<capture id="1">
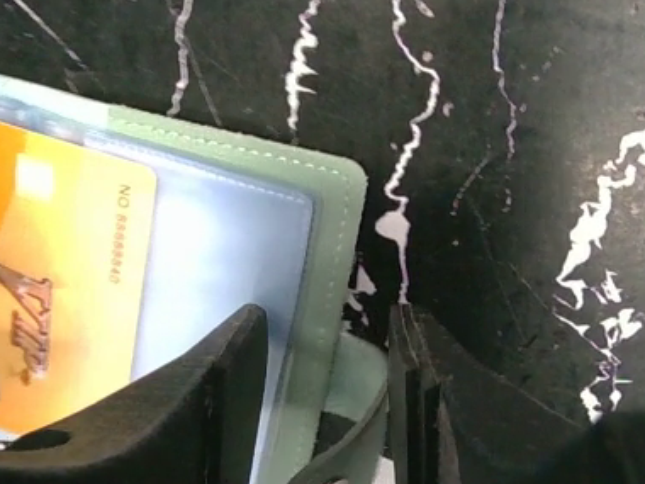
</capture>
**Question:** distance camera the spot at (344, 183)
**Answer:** approx. 141 millimetres

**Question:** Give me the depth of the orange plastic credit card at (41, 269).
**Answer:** approx. 161 millimetres

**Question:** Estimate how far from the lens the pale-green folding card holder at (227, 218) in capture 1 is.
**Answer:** approx. 149 millimetres

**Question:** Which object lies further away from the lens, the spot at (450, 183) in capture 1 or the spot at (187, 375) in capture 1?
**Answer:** the spot at (450, 183) in capture 1

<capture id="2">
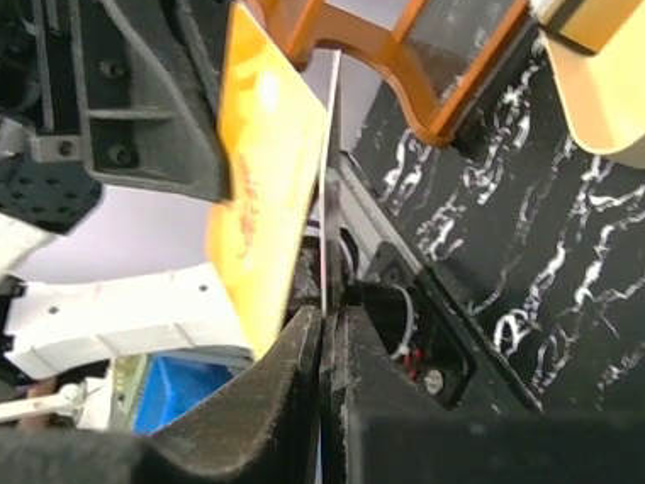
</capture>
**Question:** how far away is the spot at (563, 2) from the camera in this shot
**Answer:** approx. 405 millimetres

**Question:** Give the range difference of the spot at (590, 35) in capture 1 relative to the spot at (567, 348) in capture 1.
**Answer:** approx. -24 millimetres

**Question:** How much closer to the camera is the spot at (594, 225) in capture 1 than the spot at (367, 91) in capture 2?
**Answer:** 643 millimetres

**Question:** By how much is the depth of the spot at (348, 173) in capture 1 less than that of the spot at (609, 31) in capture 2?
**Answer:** 280 millimetres

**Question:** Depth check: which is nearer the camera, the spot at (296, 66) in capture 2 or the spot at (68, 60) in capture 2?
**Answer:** the spot at (68, 60) in capture 2

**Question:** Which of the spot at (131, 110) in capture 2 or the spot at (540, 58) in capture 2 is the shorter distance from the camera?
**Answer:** the spot at (131, 110) in capture 2

